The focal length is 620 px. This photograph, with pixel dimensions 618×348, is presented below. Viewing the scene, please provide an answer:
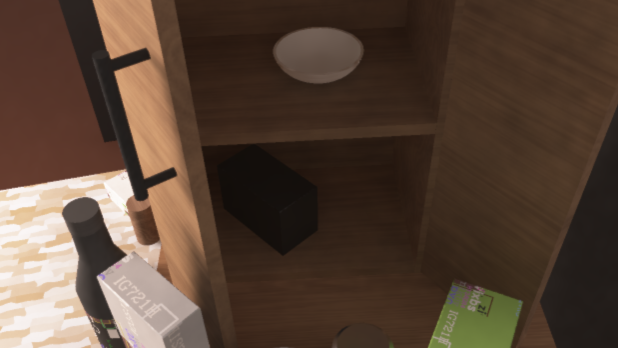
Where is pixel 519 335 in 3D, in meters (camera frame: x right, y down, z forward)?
(0.221, 0.169, 0.648)

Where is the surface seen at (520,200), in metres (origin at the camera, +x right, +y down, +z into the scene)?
(0.191, 0.024, 0.561)

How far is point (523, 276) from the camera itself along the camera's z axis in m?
0.603

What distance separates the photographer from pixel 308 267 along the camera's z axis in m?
0.744

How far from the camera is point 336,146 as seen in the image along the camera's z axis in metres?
0.851

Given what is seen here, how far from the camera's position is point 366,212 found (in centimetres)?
81.0

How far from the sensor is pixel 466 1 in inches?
20.11

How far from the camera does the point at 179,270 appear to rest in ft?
2.135

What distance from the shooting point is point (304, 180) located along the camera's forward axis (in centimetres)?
74.4

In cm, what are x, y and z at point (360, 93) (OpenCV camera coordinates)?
(5.3, -8.2, 63.7)

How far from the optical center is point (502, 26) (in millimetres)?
493

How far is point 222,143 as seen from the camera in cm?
60.1

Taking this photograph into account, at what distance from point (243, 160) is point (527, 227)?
1.163 feet
